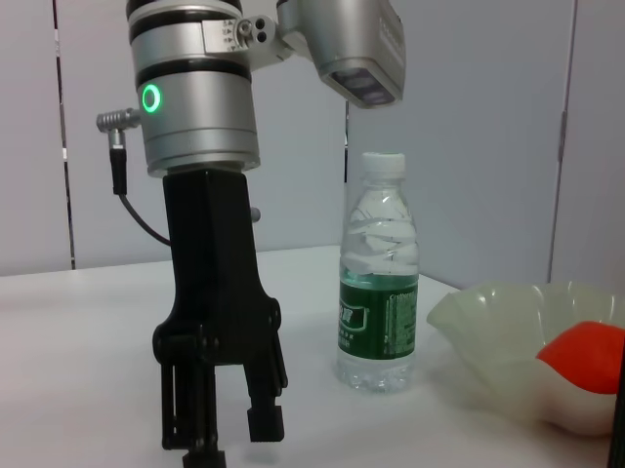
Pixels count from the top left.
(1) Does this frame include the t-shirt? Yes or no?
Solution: No
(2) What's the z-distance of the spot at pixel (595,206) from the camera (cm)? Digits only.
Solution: 54.5
